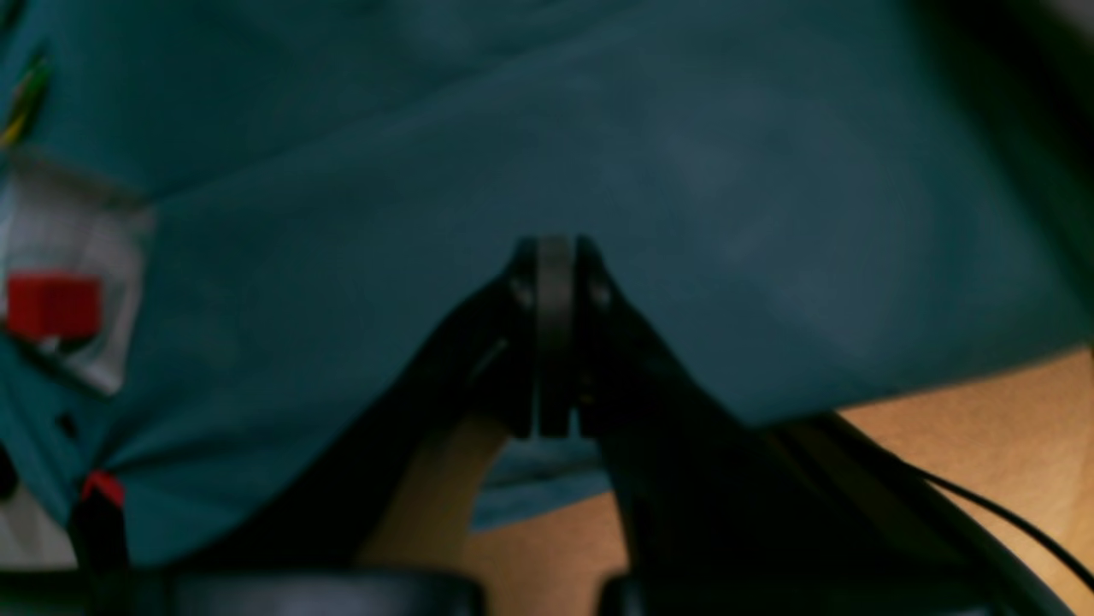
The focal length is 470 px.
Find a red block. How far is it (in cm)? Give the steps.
Pixel: (55, 302)
Endpoints: (53, 271), (53, 336)
Span in pixels = 336 - 271 = 65 px
True span ~ 3.1 cm
Distance from the camera = focal length * true span / span in pixels = 470 * 3.1 / 65 = 22.4 cm
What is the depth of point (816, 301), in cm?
16.5
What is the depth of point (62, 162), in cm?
22.4
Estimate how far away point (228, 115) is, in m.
0.205
